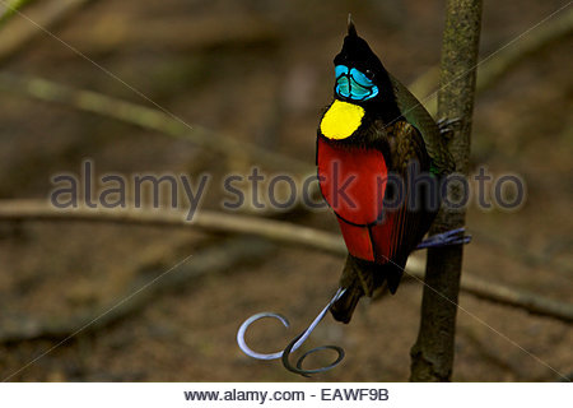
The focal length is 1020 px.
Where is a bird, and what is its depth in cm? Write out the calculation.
Location: (367, 168)
Endpoints: (349, 15), (349, 319)
Span in the image = 319 - 15 = 304 px
Physical span ~ 15.0 cm
Distance = focal length * physical span / span in the image = 1020 * 15.0 / 304 = 50.3 cm
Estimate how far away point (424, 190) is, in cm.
51.9
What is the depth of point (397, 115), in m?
0.502
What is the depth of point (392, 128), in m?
0.500
